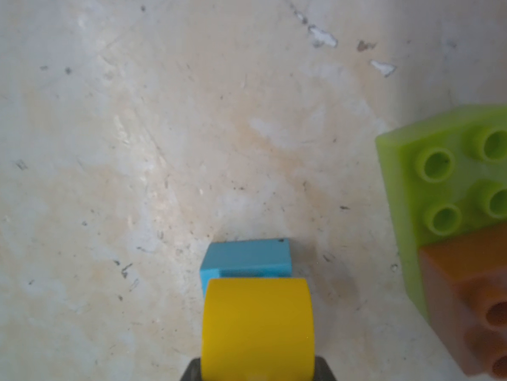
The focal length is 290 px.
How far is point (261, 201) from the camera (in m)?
0.109
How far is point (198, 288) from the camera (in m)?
0.121
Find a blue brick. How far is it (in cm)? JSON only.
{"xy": [252, 258], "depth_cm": 10.0}
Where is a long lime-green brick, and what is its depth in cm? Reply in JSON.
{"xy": [456, 130], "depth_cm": 8.1}
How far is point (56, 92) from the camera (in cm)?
10.0
